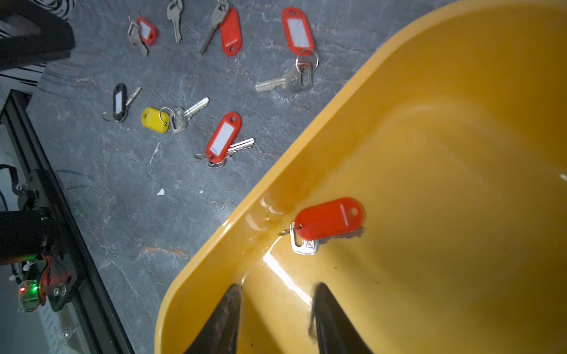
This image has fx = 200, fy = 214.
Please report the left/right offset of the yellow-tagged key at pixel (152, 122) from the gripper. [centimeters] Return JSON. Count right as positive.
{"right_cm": -14.6}
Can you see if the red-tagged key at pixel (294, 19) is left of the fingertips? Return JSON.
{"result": false}
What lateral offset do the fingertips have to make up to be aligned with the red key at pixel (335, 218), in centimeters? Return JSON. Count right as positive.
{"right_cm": 4.0}
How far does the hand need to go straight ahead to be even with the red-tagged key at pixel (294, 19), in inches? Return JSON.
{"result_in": 5.6}
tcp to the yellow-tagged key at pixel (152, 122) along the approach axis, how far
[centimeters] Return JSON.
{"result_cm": 16.6}
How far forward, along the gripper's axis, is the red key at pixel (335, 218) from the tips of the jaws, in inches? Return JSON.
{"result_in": 2.0}
